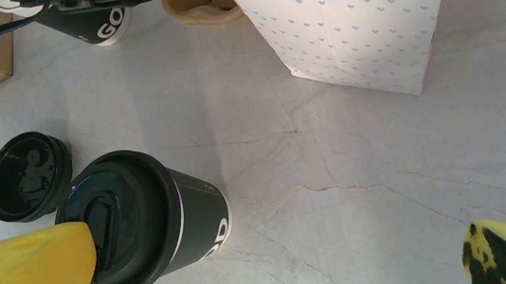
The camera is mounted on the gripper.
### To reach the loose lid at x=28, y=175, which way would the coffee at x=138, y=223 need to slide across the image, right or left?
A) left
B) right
A

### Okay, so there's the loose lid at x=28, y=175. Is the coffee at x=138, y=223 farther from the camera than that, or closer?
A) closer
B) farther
A

